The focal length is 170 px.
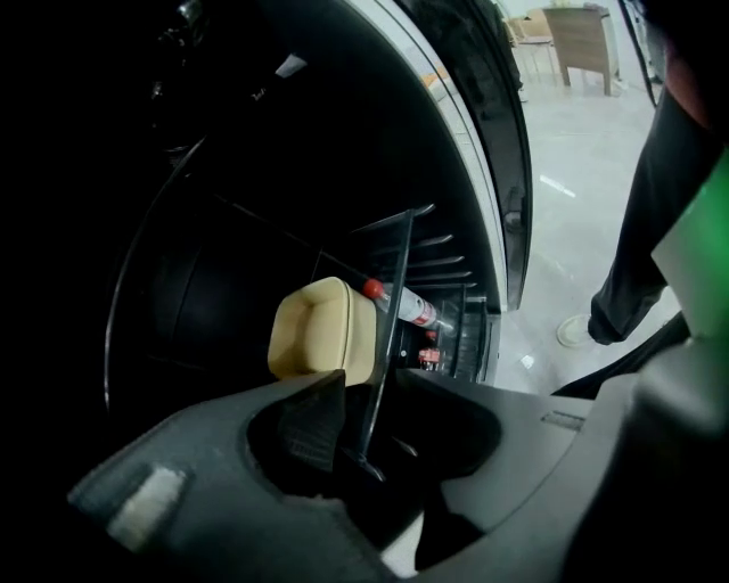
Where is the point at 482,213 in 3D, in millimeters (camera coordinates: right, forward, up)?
(151, 189, 97)

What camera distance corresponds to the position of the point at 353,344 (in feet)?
0.52

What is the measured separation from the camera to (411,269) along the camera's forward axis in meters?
0.37

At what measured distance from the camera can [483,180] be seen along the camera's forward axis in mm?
153

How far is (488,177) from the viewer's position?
147mm

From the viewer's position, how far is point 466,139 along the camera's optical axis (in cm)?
11.7

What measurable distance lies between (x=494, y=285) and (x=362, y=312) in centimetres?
38.2

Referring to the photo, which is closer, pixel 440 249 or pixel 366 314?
pixel 366 314

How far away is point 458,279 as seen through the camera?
38.1cm

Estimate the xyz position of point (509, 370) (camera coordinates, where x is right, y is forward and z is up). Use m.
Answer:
(0.567, 0.525, -0.328)

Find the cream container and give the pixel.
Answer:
(321,331)

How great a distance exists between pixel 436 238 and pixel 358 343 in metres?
0.20

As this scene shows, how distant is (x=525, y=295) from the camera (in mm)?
563

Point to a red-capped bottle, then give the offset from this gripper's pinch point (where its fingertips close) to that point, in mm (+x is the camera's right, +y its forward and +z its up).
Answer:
[406, 304], offset (72, 229, 20)

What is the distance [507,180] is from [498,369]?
718 mm

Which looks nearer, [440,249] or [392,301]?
[392,301]

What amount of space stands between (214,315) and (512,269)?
56.2 centimetres

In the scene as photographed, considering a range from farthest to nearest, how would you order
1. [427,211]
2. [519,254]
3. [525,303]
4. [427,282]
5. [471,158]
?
[525,303] → [427,282] → [519,254] → [427,211] → [471,158]

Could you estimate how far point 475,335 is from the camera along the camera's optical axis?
55.5 centimetres
